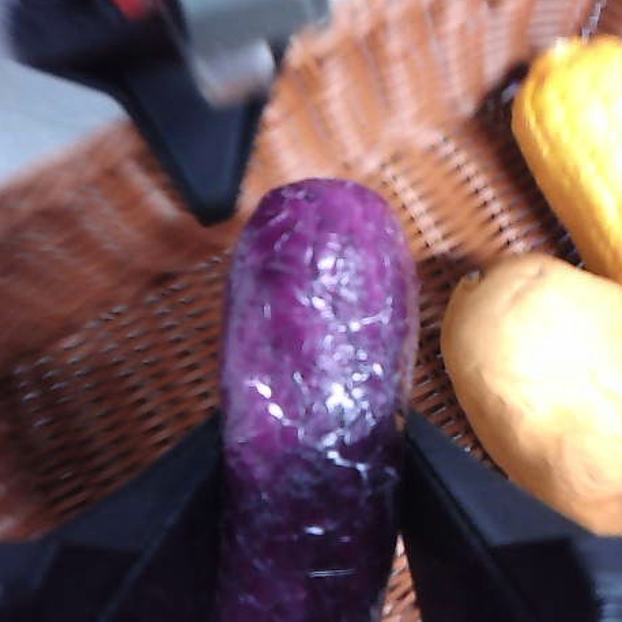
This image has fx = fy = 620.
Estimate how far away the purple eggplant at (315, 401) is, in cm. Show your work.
True span ≈ 3.2 cm
Edges: (224, 399), (405, 403)
Apparent span = √((405 − 224)² + (403 − 399)²) = 181 px
Distance = focal length × true span ÷ apparent span = 620 × 3.2 ÷ 181 = 11.0 cm
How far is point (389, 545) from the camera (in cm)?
11.2
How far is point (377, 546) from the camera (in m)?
0.11
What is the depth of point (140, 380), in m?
0.23
